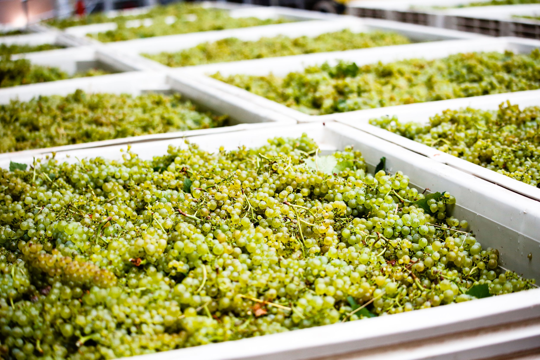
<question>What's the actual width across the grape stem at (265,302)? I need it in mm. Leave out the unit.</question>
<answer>4</answer>
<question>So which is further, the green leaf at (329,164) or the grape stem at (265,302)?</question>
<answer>green leaf</answer>
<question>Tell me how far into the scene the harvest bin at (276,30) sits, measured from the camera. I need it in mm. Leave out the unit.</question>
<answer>2525</answer>
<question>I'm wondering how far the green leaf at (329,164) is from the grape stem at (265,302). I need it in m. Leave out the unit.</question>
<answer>0.358</answer>
